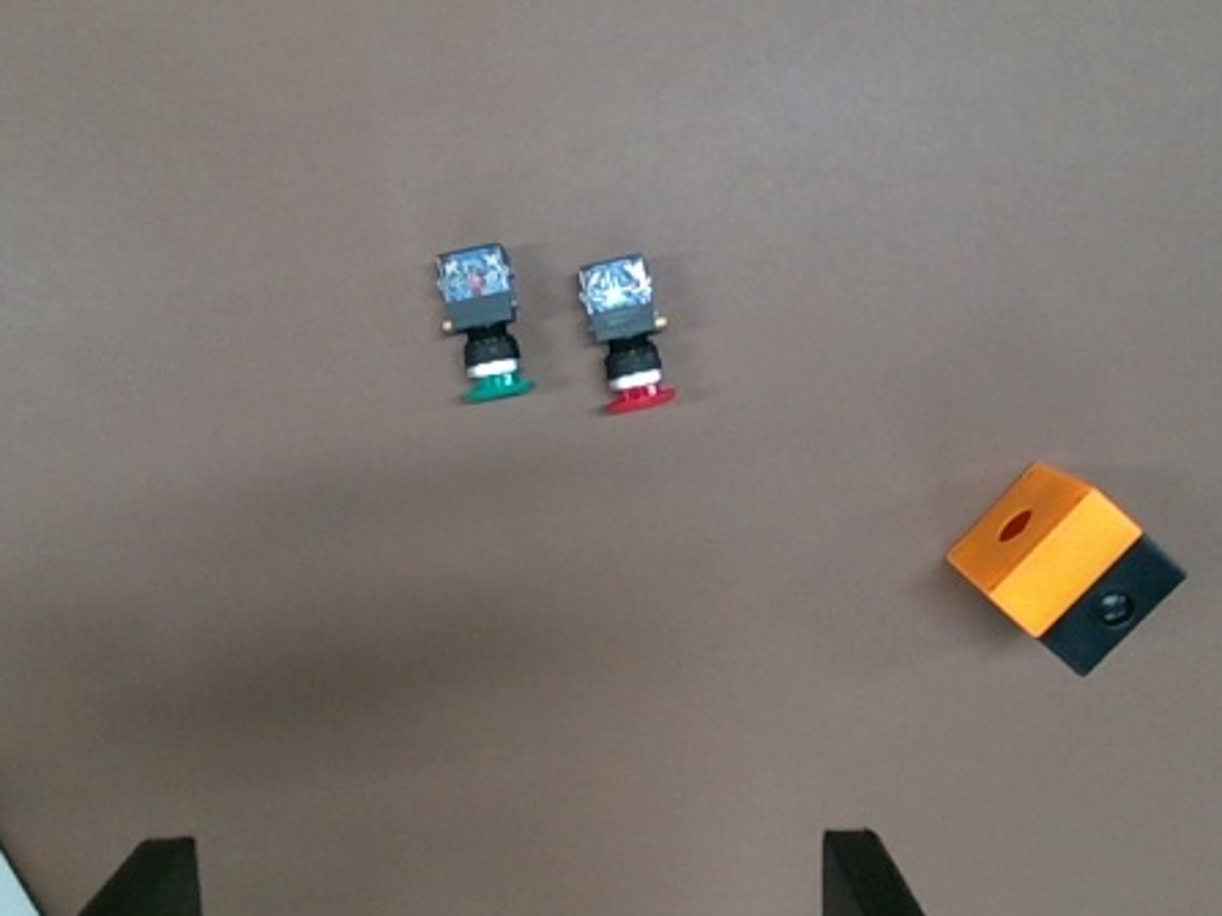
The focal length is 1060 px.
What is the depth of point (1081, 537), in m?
0.502
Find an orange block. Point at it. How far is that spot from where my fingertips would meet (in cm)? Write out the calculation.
Where the fingertips would meet: pixel (513, 851), depth ≈ 16.4 cm
Orange block: pixel (1053, 531), depth ≈ 50.4 cm
Forward = object depth - fingertip depth = 50.4 - 16.4 = 34.0 cm
Right of the fingertips ≈ 23.6 cm
Down from the fingertips ≈ -2.8 cm
Total distance = √(forward² + right² + down²) = √(34.0² + 23.6² + (-2.8)²) = 41.5 cm
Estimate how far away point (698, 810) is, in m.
0.621
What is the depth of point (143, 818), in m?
0.635
